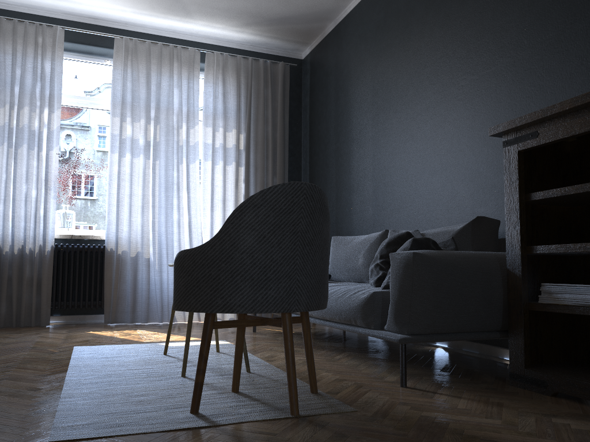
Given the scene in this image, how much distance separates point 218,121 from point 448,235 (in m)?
3.16

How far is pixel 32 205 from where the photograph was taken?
459 cm

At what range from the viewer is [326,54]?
5.27 metres

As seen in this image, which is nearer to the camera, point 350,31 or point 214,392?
point 214,392

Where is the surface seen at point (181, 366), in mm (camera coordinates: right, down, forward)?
(-588, 713, 2655)

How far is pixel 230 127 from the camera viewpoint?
530cm

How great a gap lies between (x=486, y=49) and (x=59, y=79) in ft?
12.4

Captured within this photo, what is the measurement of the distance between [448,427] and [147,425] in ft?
3.17

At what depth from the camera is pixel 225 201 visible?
522cm

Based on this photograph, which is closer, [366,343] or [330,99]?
[366,343]

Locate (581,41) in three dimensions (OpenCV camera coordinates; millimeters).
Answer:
(1386, -912, 2475)

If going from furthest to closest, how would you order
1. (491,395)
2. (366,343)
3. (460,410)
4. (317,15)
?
(317,15), (366,343), (491,395), (460,410)

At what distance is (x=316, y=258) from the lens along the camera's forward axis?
6.12 ft

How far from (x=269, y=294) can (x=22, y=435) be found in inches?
33.8

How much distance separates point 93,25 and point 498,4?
12.7 ft

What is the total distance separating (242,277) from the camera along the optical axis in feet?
5.69

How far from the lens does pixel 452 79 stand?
133 inches

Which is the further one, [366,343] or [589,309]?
[366,343]

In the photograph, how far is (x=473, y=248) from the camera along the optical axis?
270cm

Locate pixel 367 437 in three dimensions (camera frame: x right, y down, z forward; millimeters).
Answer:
(217, 628, 1536)

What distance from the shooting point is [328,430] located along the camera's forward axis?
5.27 feet

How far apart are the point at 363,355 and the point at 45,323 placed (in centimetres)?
302

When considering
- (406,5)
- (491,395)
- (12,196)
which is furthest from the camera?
(12,196)
